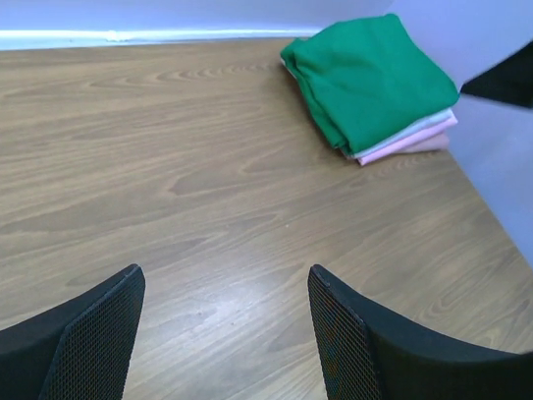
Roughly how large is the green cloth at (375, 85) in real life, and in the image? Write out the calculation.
Actual size ≈ 18.7 cm
Edges: (343, 22), (399, 131)
Size in the image = √((399 - 343)² + (131 - 22)²) = 123 px
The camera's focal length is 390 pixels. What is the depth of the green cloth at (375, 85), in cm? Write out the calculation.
Depth = focal length × actual size / size in the image = 390 × 18.7 / 123 = 59.3 cm
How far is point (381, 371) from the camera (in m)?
0.073
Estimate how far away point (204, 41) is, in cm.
59.8
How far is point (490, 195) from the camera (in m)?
0.697
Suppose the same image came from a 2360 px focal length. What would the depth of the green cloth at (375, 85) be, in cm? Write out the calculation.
Depth = focal length × actual size / size in the image = 2360 × 18.7 / 123 = 358.8 cm
